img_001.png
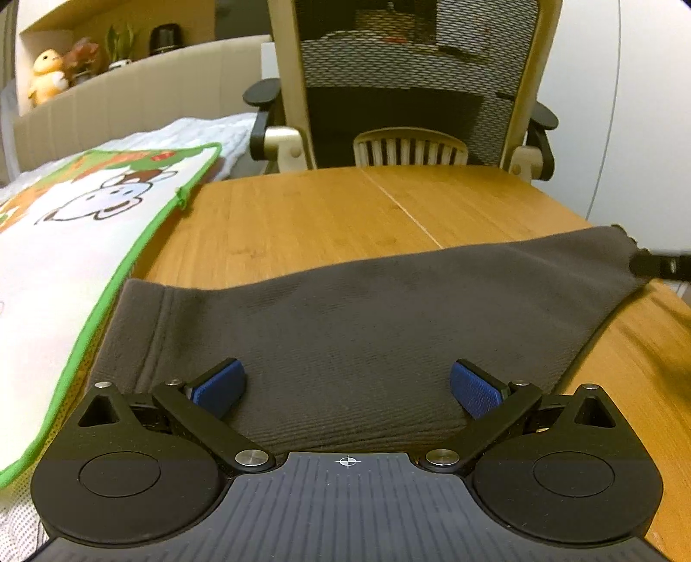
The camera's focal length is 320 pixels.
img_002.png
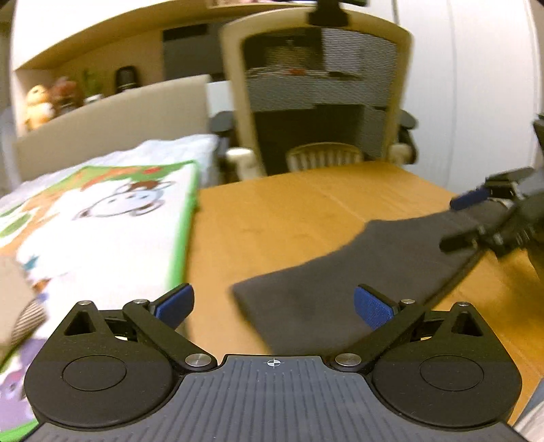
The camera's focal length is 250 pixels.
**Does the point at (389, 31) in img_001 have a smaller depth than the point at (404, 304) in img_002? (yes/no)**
No

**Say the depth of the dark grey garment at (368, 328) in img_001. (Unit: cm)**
17.2cm

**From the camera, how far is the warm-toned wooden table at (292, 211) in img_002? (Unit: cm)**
40.9cm

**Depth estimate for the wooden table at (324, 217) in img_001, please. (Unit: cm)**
31.5cm

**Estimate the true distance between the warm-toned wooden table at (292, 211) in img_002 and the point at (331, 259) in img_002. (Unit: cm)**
14.4cm

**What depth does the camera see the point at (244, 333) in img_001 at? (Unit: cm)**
16.3cm

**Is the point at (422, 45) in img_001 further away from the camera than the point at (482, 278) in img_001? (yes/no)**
Yes

